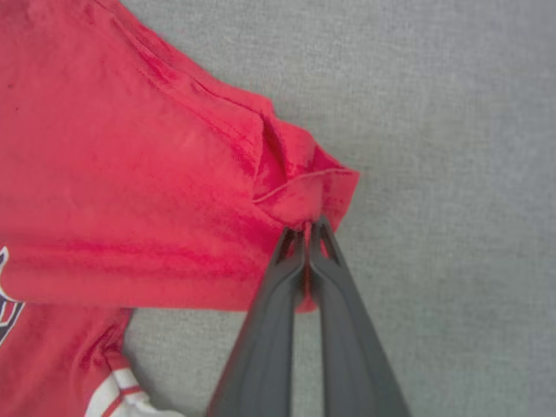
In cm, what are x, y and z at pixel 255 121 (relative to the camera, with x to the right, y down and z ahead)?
(-1.2, -4.9, 16.2)

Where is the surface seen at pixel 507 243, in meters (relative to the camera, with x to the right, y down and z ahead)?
(0.136, 0.021, 0.154)

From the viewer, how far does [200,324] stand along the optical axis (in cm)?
16.5

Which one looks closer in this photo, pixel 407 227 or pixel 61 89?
pixel 407 227

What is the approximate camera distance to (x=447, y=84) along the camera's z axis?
0.539 ft

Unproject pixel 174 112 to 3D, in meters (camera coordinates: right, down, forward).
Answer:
(-0.063, -0.058, 0.176)

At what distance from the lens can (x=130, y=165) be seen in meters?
0.176

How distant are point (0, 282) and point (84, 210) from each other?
61mm

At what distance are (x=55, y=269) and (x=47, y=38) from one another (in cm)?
14.9

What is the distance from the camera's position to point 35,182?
0.178 meters

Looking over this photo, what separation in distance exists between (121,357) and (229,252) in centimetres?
8.7

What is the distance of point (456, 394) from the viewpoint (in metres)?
0.152

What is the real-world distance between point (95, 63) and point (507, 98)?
0.862ft

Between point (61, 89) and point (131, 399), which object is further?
point (61, 89)

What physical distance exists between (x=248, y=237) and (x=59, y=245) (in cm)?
11.3

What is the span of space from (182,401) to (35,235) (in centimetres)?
13.0

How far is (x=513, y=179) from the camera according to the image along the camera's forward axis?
0.156m

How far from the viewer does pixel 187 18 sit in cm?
18.1

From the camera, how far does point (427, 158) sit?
16.1cm

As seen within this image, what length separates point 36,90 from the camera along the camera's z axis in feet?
0.610
